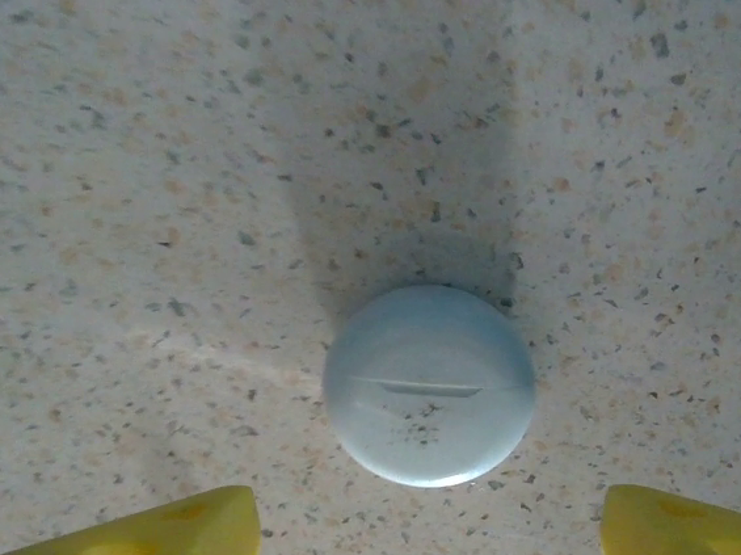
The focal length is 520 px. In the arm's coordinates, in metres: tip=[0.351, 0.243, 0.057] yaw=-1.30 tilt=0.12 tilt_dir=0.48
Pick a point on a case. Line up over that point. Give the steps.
Case: at (429, 383)
Spot straight below the gripper: (431, 439)
Gap right in the image ≈ 0.000 m
Gap up in the image ≈ 0.014 m
Image right, in the arm's axes = (cos(yaw), sin(yaw)) = (cos(-1.30), sin(-1.30)) = (0.267, -0.964)
Image up, in the arm's axes = (-sin(yaw), cos(yaw)) = (0.964, 0.267)
Move = gap right × image right + gap up × image up = 0.000 × (0.267, -0.964) + 0.014 × (0.964, 0.267) = (0.013, 0.004) m
New position = tip + move = (0.351, 0.243) + (0.013, 0.004) = (0.364, 0.247) m
Length of the move = √(0.013² + 0.004²) = 0.014 m
Lined up already (within 0.02 m)? 0.014 < 0.02, so yes
